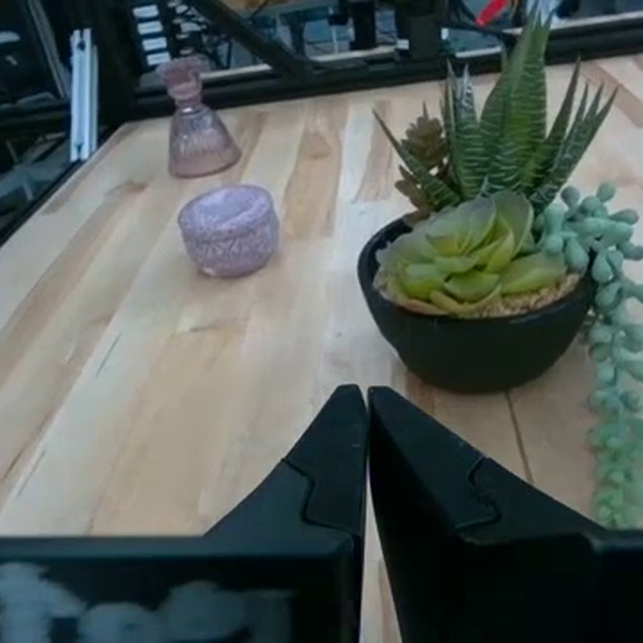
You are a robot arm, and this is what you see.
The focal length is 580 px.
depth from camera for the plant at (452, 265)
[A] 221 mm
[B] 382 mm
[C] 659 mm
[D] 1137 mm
A
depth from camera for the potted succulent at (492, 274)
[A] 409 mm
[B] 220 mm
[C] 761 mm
B
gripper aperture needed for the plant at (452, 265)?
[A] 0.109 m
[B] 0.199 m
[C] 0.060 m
C
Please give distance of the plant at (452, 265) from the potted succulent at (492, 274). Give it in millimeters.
15 mm
